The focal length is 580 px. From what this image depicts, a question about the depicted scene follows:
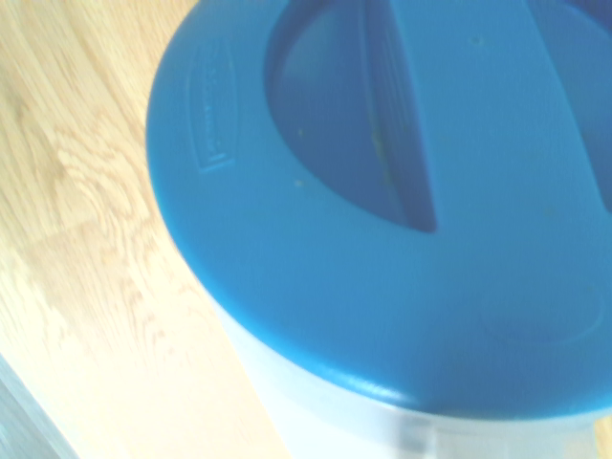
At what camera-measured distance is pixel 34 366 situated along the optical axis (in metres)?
0.381

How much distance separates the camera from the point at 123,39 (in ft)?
1.024

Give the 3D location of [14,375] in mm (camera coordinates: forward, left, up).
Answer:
(382, 191, -99)

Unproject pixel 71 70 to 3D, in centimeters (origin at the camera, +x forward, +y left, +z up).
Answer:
(31.7, 12.8, 8.3)

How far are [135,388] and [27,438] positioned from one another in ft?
0.283

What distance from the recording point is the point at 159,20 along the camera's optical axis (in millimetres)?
310

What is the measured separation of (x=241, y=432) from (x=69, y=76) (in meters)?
0.263

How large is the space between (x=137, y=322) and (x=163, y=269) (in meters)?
0.043

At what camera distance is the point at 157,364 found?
1.272ft

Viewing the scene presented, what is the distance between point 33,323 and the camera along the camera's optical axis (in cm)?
36.7

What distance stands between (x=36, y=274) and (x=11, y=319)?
3.8 cm

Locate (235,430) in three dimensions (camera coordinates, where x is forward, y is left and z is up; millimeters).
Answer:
(415, 51, -147)

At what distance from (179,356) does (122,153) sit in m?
0.141

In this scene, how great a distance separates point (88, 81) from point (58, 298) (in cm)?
13.5

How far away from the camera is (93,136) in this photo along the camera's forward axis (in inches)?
12.91

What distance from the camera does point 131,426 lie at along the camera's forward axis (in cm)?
40.6

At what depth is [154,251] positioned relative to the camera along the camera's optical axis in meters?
0.355

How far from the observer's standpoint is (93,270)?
0.354 meters
